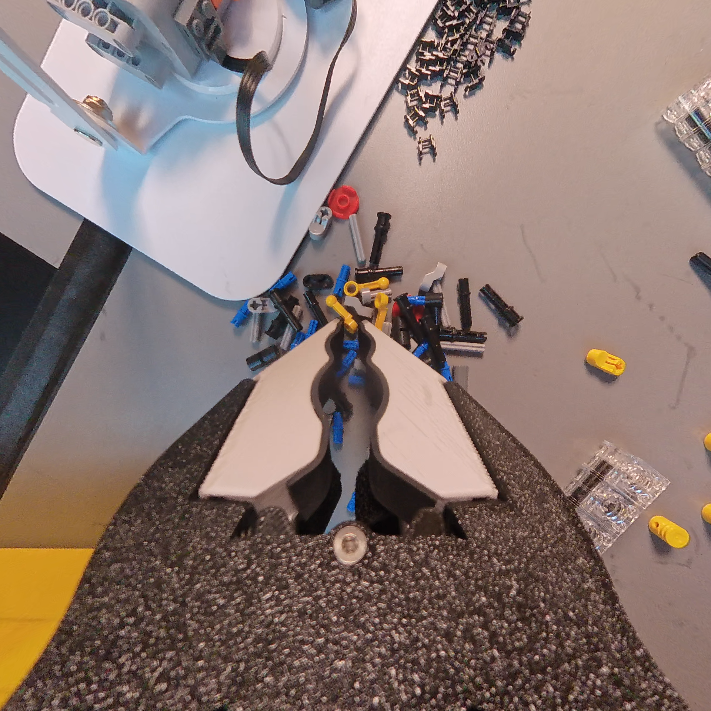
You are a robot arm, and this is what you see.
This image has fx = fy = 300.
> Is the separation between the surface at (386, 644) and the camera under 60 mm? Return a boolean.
True
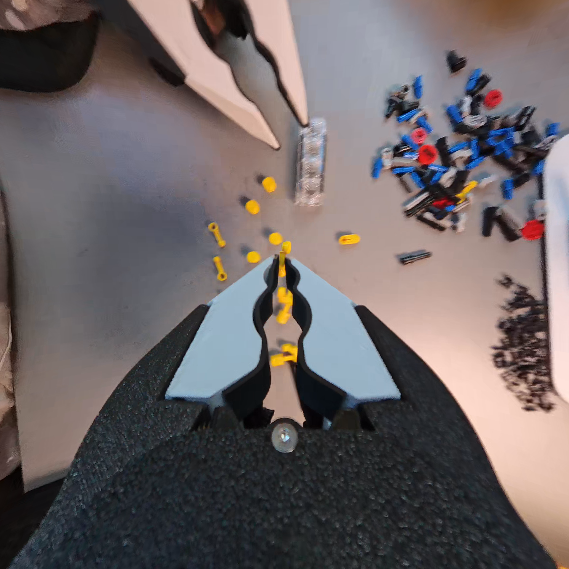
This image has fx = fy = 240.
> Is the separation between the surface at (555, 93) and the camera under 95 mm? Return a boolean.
False
